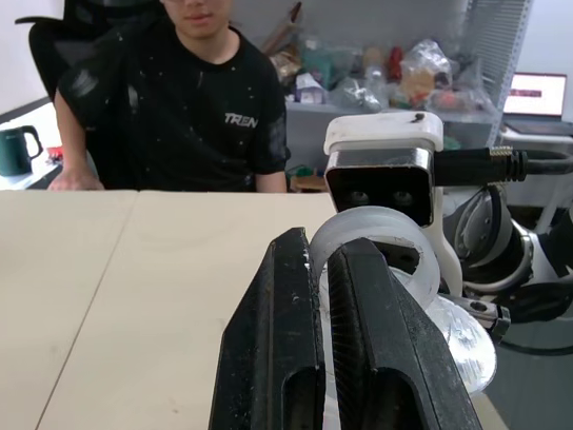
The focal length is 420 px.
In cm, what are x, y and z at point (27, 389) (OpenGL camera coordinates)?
(-21.4, -14.5, -33.4)

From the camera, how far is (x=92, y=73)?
2.857 ft

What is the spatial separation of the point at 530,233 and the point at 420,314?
0.317 meters

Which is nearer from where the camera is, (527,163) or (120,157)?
(527,163)

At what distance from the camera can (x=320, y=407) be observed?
2.46 inches

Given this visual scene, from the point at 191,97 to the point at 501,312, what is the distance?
32.95 inches

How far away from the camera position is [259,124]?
0.974 meters

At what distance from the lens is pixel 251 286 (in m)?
0.079

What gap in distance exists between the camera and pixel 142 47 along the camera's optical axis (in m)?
0.856

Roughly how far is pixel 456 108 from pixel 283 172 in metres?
0.844

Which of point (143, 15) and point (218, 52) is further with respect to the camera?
point (143, 15)

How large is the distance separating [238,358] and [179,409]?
1.024 ft

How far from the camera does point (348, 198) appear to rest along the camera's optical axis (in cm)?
17.4

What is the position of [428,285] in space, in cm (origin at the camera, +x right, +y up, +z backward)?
(3.9, -2.0, -11.7)

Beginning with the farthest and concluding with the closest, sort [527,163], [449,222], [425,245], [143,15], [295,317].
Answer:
[143,15] → [449,222] → [527,163] → [425,245] → [295,317]

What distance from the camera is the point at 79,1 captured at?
0.969 m

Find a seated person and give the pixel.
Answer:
[191, 81]

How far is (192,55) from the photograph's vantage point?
0.867 metres
